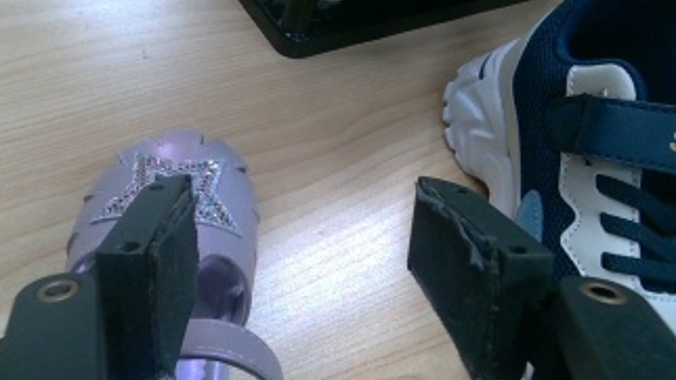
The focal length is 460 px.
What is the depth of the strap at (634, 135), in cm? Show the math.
Physical size: about 2.1 cm
Opposite edges: (630, 165), (640, 101)
Apparent size = sqrt((640 - 630)^2 + (165 - 101)^2) = 65 px
Depth = focal length * physical size / apparent size = 460 * 2.1 / 65 = 14.9 cm
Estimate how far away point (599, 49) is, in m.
0.20
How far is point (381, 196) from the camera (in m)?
0.23
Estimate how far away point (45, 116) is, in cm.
21.9
